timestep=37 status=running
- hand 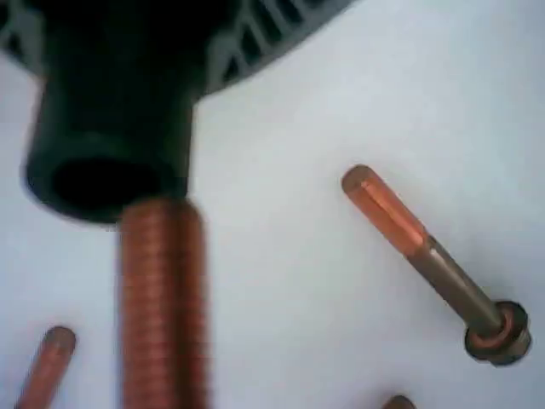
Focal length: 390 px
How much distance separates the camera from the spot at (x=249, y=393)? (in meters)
I'd estimate 0.189 meters.

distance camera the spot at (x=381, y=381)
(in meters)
Estimated at 0.189 meters.

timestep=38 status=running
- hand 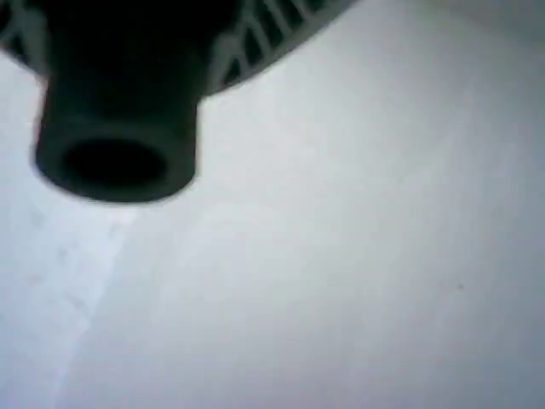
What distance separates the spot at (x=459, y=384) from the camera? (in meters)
0.275 meters from the camera.

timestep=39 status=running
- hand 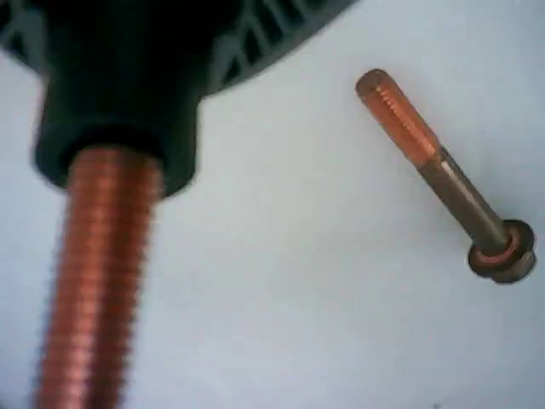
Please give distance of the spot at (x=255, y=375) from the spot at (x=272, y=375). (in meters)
Around 0.009 meters, point to point.

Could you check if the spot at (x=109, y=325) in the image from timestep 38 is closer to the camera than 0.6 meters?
Yep.

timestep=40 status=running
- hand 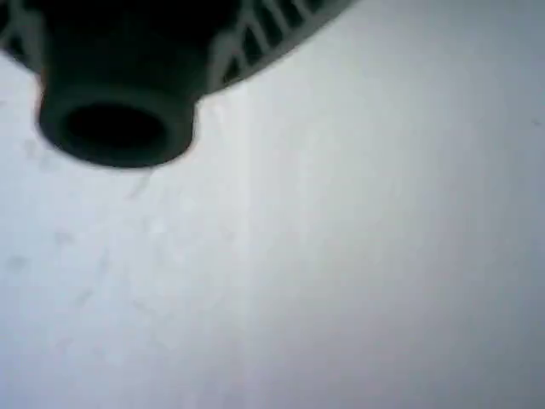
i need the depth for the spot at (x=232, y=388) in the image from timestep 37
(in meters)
It's about 0.189 meters away.

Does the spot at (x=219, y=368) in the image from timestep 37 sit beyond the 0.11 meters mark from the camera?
Yep.

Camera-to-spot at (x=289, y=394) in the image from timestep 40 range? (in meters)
Maybe 0.261 meters.

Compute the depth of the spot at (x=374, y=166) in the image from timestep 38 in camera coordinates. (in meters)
Depth: 0.250 meters.

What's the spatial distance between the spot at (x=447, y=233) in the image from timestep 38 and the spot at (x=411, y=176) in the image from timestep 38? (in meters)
roughly 0.047 meters

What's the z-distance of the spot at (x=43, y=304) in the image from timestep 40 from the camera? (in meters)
It's about 0.252 meters away.

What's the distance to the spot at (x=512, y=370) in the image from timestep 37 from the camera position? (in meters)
0.197 meters or so.

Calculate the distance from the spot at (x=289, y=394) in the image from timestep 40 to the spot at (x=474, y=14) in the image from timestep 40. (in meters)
Straight line: 0.268 meters.

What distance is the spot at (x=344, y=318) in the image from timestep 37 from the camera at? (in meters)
That's 0.205 meters.

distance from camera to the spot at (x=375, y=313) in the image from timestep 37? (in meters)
It's about 0.206 meters away.

